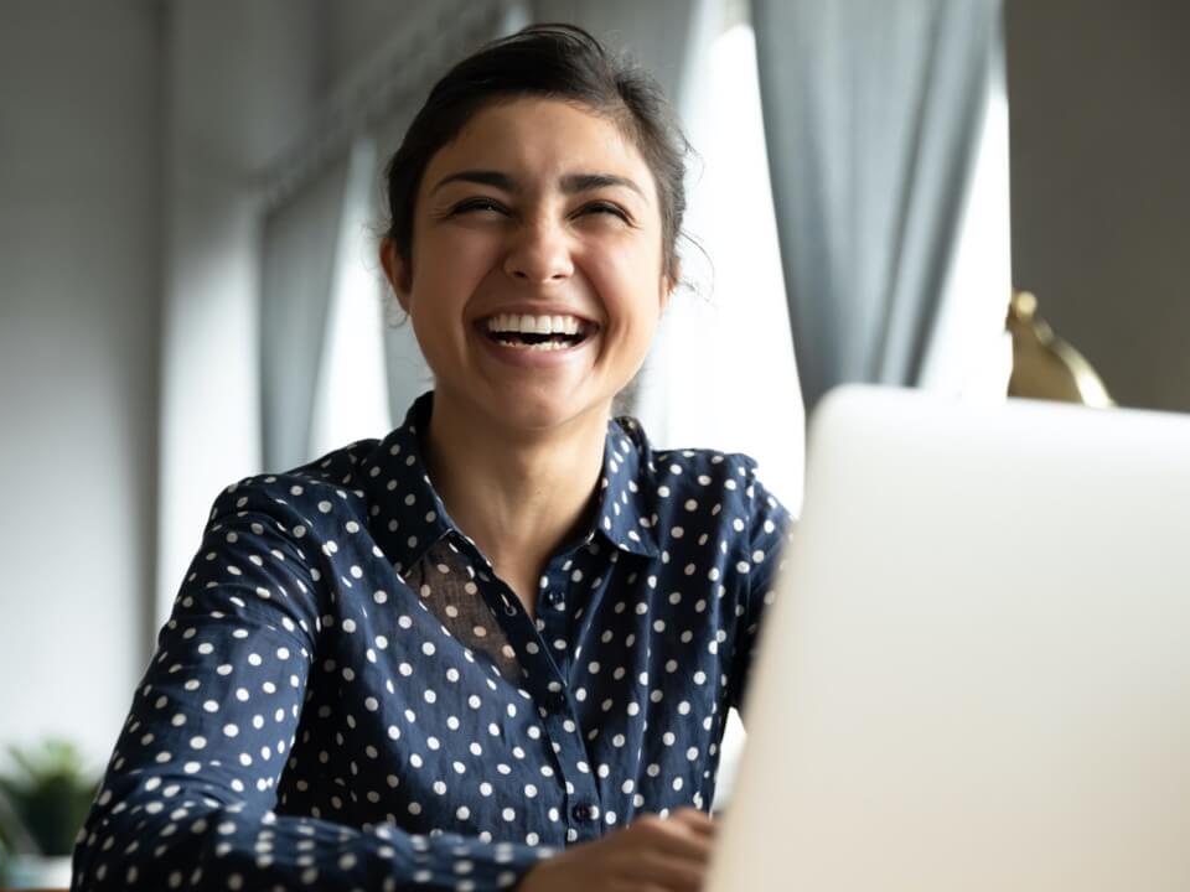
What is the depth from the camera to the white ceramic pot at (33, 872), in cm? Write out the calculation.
Edge pixels: (3, 872), (71, 872)
Physical span across the line of sight ≈ 20.2 cm
Apparent span = 71 − 3 = 68 px
Focal length ≈ 1700 px
Depth = focal length × physical span / apparent span = 1700 × 20.2 / 68 = 505.0 cm
